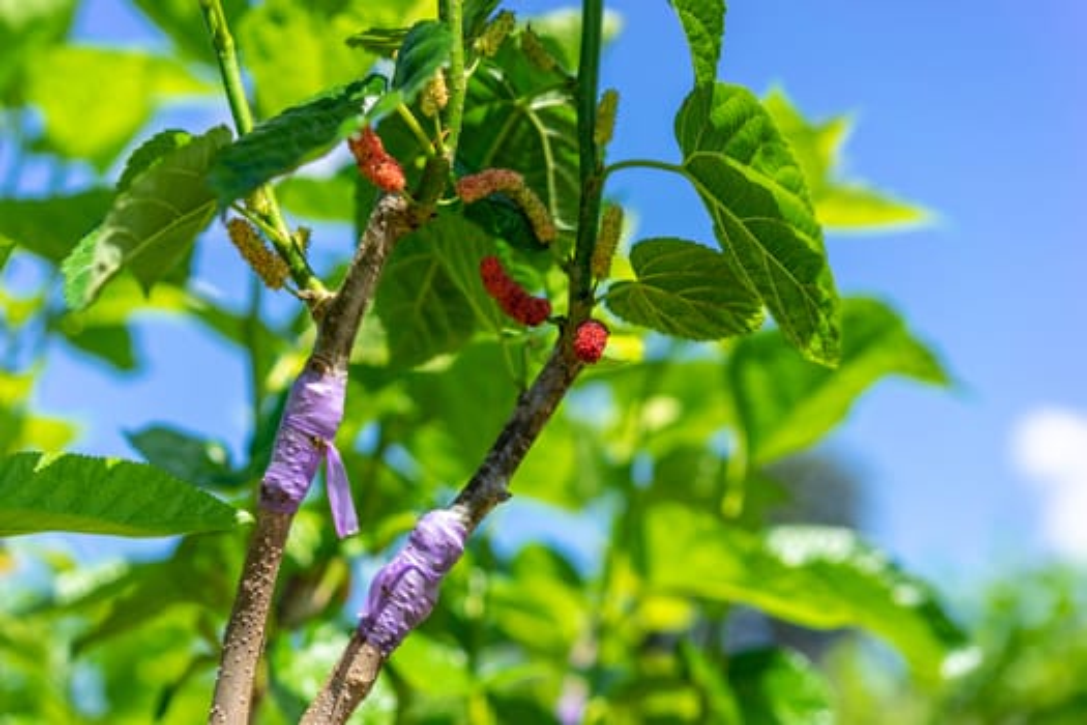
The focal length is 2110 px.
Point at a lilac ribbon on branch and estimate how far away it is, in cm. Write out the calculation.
Pixel: (311, 450)
Opposite edges: (313, 371), (336, 531)
Span in the image = √((336 - 313)² + (531 - 371)²) = 162 px
True span ≈ 5.3 cm
Depth = focal length · true span / span in the image = 2110 · 5.3 / 162 = 69.0 cm
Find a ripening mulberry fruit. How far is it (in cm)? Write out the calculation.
Pixel: (512, 295)
Opposite edges: (481, 264), (543, 322)
Span in the image = √((543 - 481)² + (322 - 264)²) = 85 px
True span ≈ 3.0 cm
Depth = focal length · true span / span in the image = 2110 · 3.0 / 85 = 74.5 cm
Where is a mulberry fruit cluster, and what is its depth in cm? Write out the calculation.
Pixel: (607, 241)
Opposite edges: (597, 278), (615, 206)
Span in the image = √((615 - 597)² + (278 - 206)²) = 74 px
True span ≈ 2.6 cm
Depth = focal length · true span / span in the image = 2110 · 2.6 / 74 = 74.1 cm
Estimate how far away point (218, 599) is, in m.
1.114
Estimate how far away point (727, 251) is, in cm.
75.9
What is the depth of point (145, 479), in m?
0.715
